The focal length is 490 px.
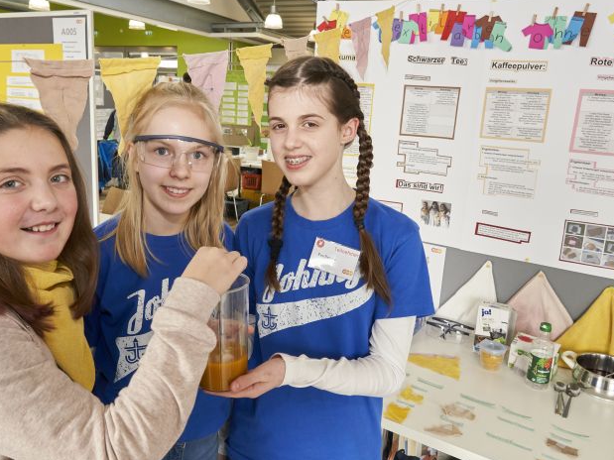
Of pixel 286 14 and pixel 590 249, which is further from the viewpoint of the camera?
pixel 286 14

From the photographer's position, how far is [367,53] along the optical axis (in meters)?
2.26

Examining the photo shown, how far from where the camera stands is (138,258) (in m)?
1.27

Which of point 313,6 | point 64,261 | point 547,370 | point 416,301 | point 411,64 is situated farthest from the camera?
point 313,6

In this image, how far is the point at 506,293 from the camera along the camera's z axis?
2140mm

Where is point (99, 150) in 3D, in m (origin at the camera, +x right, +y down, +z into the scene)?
(-3.01, -1.16, 6.86)

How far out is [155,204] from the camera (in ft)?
4.45

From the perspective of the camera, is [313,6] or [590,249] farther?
[313,6]

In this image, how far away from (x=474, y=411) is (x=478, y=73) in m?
1.31

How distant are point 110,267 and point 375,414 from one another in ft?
2.63

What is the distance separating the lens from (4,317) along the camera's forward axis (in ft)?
2.41

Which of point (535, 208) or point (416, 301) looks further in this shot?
point (535, 208)

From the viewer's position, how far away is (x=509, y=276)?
2.12 meters

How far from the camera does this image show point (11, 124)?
0.84 meters

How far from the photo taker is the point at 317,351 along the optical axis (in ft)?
4.13

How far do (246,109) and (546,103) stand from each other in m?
8.37

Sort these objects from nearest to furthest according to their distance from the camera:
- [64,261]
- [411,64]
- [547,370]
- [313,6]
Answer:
[64,261] → [547,370] → [411,64] → [313,6]

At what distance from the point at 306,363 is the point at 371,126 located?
1.47 meters

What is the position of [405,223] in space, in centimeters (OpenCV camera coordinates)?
(25, -2, 126)

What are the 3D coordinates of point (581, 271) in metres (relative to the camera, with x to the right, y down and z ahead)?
(1.08, 0.16, 1.98)

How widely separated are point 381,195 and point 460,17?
0.82m

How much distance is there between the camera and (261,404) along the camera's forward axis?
4.18 ft

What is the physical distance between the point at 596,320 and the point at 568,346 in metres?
0.15
